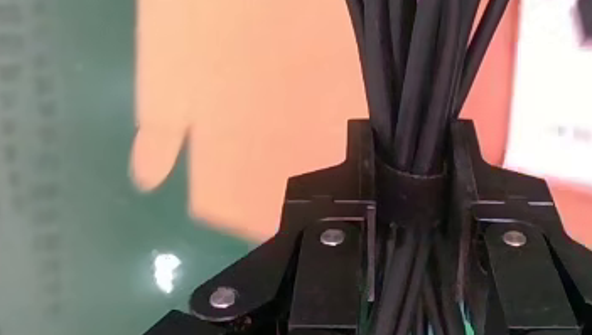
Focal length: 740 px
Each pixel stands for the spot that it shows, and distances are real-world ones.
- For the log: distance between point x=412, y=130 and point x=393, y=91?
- 0.009 metres
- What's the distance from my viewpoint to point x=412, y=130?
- 0.149 metres
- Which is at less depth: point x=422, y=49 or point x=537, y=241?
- Point x=537, y=241
